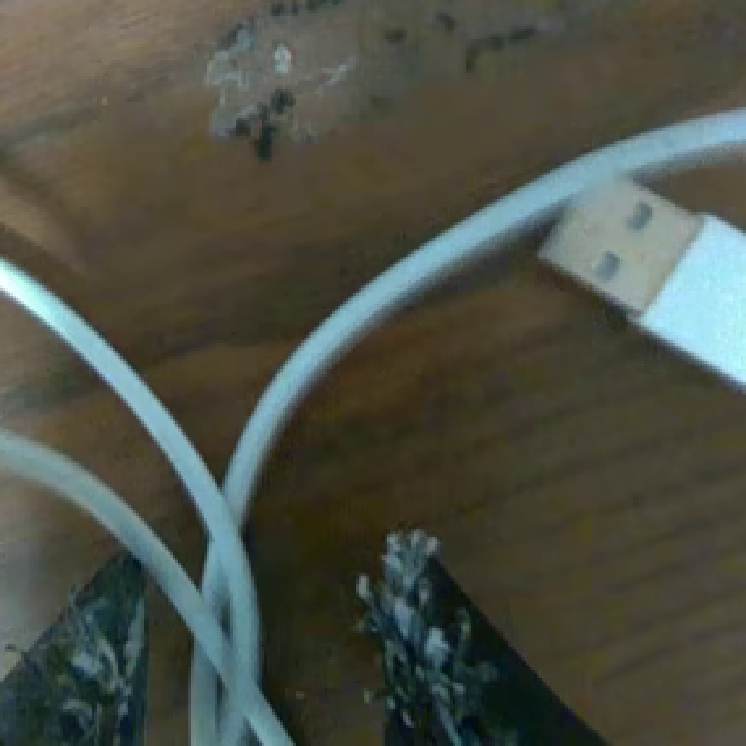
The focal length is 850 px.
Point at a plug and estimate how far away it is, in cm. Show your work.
Location: (713, 291)
Edges: (645, 331), (711, 218)
Span in the image = sqrt((711 - 645)^2 + (331 - 218)^2) = 131 px
Actual span ≈ 1.4 cm
Distance = focal length * actual span / span in the image = 850 * 1.4 / 131 = 9.1 cm
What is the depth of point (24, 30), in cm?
10.4
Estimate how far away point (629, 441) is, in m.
0.095
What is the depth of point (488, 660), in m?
0.071
